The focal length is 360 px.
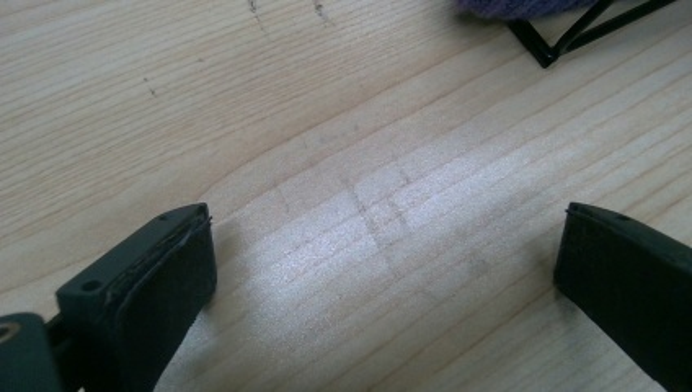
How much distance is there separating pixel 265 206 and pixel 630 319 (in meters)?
0.091

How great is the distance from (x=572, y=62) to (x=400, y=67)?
0.058m

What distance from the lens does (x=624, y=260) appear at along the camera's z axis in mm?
68

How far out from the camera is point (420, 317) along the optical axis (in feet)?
0.317

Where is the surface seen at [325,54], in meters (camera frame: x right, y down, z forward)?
(-0.007, -0.049, 0.122)

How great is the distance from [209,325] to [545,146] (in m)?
0.113

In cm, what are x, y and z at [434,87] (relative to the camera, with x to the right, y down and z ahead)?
(2.9, -3.6, 11.7)

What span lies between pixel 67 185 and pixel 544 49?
15.9 centimetres

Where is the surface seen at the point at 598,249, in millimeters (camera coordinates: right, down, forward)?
(53, 11, 74)

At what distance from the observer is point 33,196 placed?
0.356ft

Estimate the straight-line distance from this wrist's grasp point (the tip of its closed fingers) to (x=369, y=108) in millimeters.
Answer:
36

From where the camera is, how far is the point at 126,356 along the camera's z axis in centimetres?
5.7

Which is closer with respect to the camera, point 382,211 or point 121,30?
point 382,211

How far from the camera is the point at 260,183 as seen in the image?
10.9 centimetres

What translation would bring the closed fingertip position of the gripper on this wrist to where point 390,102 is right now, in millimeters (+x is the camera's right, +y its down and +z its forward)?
(5, -38, 3)

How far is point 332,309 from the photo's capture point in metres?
0.098

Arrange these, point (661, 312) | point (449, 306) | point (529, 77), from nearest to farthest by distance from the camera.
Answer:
point (661, 312) → point (449, 306) → point (529, 77)

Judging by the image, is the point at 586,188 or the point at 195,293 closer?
the point at 195,293

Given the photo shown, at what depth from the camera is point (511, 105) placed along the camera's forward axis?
4.53 inches

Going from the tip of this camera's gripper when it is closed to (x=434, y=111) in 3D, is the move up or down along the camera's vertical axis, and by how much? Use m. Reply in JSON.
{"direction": "up", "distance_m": 0.035}

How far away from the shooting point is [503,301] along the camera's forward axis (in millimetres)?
97

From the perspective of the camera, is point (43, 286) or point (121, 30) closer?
point (43, 286)

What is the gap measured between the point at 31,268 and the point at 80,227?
17mm

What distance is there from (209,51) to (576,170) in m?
0.127

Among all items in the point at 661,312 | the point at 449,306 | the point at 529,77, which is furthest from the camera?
the point at 529,77

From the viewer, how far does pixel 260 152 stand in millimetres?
112

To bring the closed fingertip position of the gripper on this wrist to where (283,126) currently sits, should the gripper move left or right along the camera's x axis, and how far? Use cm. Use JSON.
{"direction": "left", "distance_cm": 3.0}
